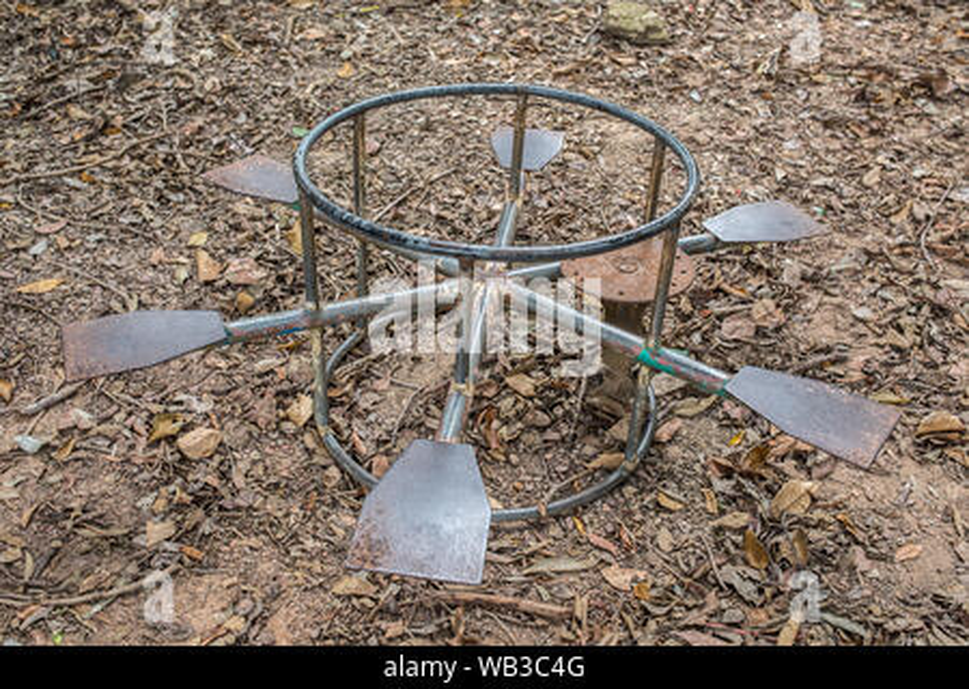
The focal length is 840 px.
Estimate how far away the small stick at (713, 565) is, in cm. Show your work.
Edges: (701, 533), (723, 590)
Physical size ~ 15.5 cm
Apparent size = sqrt((723 - 701)**2 + (590 - 533)**2) = 61 px
Distance = focal length * physical size / apparent size = 840 * 15.5 / 61 = 213.4 cm
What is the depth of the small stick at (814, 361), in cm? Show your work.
Edges: (789, 371), (847, 353)
Physical size ~ 19.6 cm
Apparent size = sqrt((847 - 789)**2 + (371 - 353)**2) = 61 px
Distance = focal length * physical size / apparent size = 840 * 19.6 / 61 = 269.9 cm
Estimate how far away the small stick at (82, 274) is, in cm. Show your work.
Edges: (54, 259), (136, 309)
Physical size ~ 33.6 cm
Apparent size = sqrt((136 - 54)**2 + (309 - 259)**2) = 96 px
Distance = focal length * physical size / apparent size = 840 * 33.6 / 96 = 294.0 cm
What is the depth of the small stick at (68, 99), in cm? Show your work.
Edges: (23, 118), (103, 84)
Physical size ~ 40.2 cm
Apparent size = sqrt((103 - 23)**2 + (118 - 84)**2) = 87 px
Distance = focal length * physical size / apparent size = 840 * 40.2 / 87 = 388.1 cm
